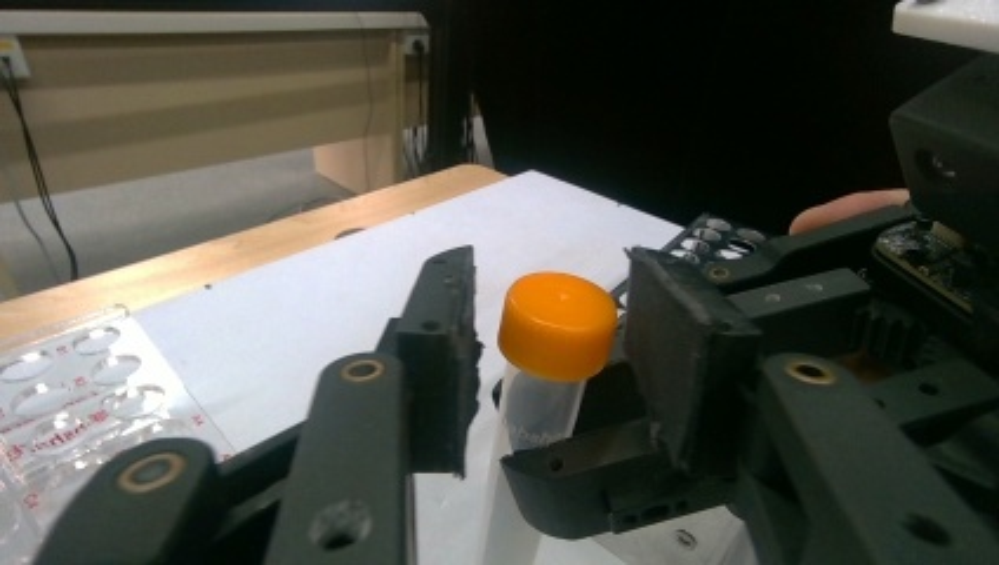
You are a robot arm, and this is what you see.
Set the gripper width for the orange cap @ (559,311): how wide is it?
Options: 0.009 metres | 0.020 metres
0.020 metres
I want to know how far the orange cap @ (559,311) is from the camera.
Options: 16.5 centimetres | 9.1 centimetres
9.1 centimetres
